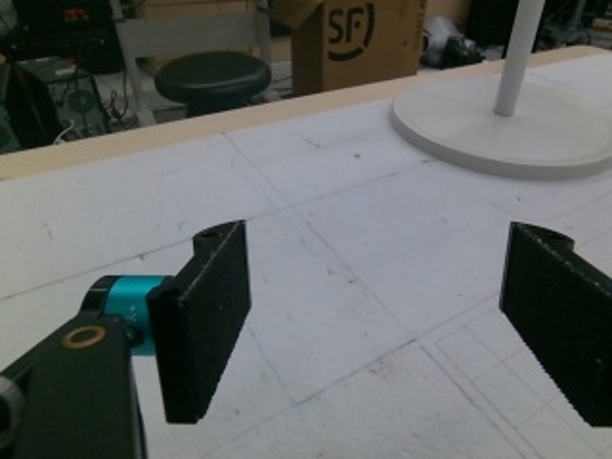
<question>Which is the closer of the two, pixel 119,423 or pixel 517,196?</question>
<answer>pixel 119,423</answer>
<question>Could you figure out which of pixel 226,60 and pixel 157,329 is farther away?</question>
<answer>pixel 226,60</answer>
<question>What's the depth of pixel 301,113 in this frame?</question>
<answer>43.1 centimetres</answer>
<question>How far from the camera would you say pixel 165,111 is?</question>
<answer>189.3 centimetres</answer>
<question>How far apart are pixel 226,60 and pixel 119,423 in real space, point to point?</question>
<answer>131.6 centimetres</answer>
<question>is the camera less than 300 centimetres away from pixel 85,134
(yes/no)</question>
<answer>yes</answer>
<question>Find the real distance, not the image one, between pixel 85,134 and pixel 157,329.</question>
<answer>169.3 centimetres</answer>
